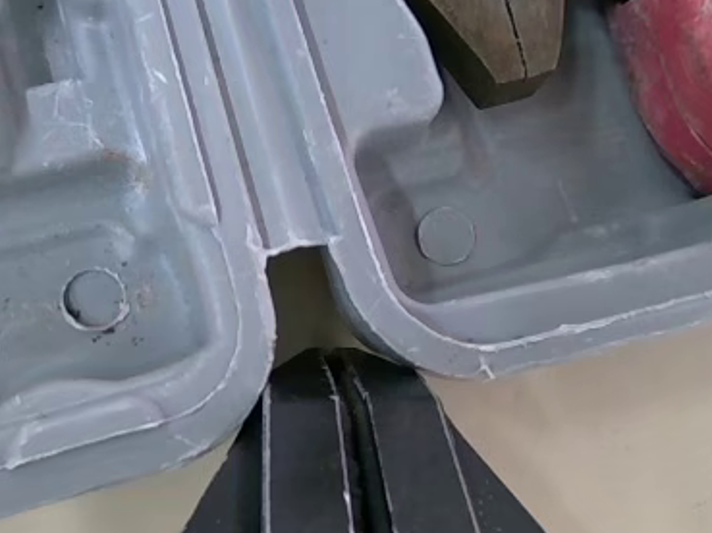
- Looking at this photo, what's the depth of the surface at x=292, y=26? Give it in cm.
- 9.0 cm.
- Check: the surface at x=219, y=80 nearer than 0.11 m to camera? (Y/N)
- Y.
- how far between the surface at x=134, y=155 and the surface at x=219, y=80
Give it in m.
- 0.013 m.
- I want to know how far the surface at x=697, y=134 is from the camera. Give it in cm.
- 10.5 cm.
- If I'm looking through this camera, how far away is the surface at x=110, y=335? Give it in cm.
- 9.1 cm.
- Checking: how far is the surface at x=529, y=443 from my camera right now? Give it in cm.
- 11.0 cm.
